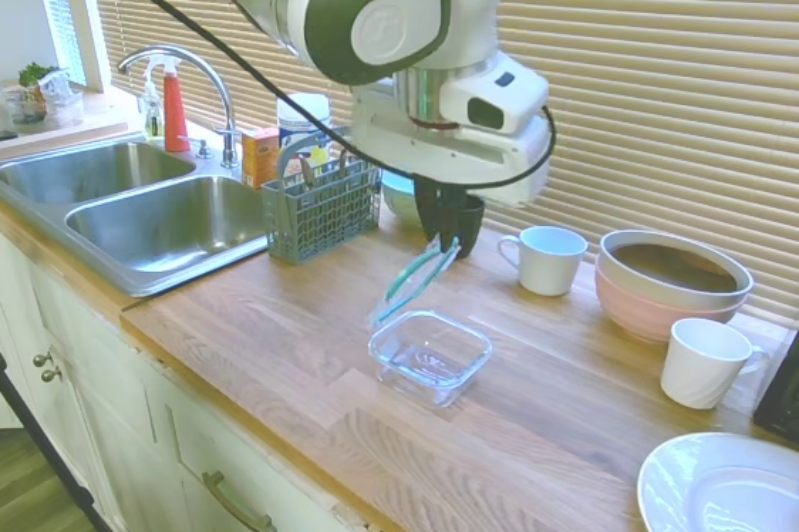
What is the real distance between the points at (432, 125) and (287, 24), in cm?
15.9
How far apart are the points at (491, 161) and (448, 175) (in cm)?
5.1
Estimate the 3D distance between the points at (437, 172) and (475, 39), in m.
0.14
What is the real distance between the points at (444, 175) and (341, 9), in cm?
21.7
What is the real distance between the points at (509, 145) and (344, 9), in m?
0.18
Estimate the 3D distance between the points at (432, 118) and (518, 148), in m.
0.08
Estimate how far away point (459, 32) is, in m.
0.42
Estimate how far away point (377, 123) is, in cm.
54.6
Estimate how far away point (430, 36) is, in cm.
38.8
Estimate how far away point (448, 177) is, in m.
0.53
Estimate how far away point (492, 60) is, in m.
0.45
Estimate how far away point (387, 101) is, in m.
0.52
